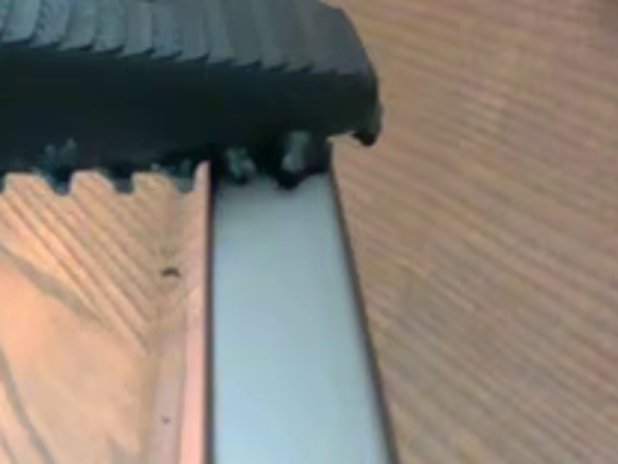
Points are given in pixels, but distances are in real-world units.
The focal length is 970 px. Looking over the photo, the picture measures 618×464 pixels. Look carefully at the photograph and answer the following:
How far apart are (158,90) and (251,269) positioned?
0.040 ft

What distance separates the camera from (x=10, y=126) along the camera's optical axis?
54mm

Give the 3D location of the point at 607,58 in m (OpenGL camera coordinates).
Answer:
(0.065, 0.039, -0.244)

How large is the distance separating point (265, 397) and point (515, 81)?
0.721ft

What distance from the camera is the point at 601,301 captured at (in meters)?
0.234

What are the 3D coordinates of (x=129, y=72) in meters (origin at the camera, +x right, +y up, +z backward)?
(-0.011, 0.009, -0.057)

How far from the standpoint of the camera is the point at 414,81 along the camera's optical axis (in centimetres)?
28.3

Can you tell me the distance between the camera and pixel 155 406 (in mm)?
338

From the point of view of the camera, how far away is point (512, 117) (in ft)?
0.848

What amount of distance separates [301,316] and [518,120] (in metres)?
0.211

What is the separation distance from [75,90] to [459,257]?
0.698 feet

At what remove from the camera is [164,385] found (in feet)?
1.103

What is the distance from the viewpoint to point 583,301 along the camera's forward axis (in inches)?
9.31

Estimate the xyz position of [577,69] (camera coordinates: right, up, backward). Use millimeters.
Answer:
(60, 37, -249)

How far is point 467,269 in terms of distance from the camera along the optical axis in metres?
0.259

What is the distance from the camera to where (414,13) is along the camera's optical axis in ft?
0.943
